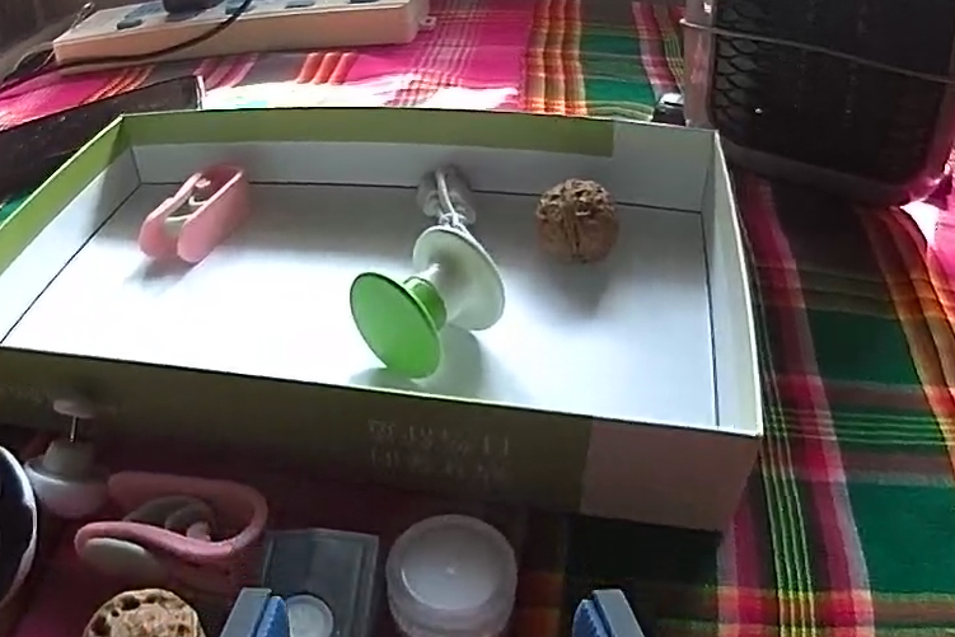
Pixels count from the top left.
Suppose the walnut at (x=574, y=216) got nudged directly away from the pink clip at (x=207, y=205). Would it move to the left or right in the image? Right
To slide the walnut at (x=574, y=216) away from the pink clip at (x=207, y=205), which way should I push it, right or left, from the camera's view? Right
